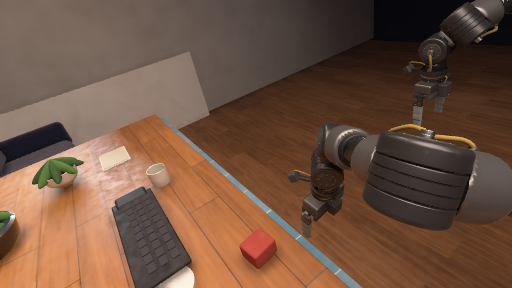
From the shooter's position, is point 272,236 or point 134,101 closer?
point 272,236

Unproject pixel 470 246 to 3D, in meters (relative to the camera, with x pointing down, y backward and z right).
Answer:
(0.608, -1.620, 1.273)

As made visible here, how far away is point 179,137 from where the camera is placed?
1741 millimetres

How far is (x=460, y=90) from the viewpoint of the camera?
3207 mm

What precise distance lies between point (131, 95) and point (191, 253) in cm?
299.9

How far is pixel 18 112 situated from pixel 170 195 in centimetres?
272.5

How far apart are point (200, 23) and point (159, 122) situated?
2.173 metres

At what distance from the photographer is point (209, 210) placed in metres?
1.108

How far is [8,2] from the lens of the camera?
2.591 m

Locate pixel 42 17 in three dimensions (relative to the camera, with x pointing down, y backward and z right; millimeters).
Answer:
(-1278, -2758, -2156)

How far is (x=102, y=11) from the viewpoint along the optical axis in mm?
3015

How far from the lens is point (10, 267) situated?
1.066 m

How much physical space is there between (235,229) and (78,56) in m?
3.060

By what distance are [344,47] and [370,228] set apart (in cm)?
434.8

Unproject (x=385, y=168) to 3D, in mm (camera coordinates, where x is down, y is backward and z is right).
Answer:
(28, -308, 146)

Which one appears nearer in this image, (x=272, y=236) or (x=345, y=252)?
(x=272, y=236)

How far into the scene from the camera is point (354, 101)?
11.576ft

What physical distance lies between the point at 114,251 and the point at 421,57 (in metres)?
1.209

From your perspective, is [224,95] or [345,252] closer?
[345,252]

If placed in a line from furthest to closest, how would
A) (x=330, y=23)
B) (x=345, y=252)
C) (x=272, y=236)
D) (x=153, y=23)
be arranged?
(x=330, y=23), (x=153, y=23), (x=345, y=252), (x=272, y=236)

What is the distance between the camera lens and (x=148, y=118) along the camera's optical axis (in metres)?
2.147

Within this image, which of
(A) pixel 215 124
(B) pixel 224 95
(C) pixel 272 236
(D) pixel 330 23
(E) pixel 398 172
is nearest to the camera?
(E) pixel 398 172

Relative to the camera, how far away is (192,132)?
3740 millimetres
